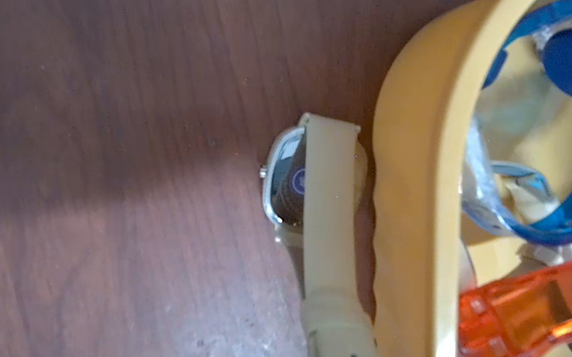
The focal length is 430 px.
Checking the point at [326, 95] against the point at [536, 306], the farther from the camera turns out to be the point at [326, 95].
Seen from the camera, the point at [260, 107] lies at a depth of 5.6 in.
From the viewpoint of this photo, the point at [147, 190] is 5.6 in away.
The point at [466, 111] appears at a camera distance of 3.1 in.
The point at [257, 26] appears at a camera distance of 5.3 in.
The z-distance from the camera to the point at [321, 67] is 5.6 in.
